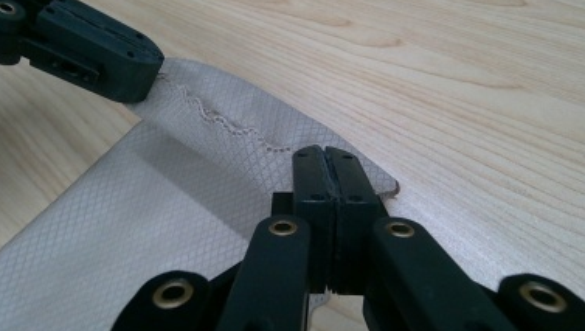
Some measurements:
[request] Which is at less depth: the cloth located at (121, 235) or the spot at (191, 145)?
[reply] the spot at (191, 145)
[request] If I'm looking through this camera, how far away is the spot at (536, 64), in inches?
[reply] around 6.7in
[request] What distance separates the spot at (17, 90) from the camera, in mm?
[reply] around 209mm
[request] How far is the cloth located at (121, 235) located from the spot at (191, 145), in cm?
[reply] around 6.0cm
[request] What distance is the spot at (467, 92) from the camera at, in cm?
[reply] around 16.7cm
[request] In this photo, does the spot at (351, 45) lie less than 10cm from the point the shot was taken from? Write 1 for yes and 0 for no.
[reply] 0
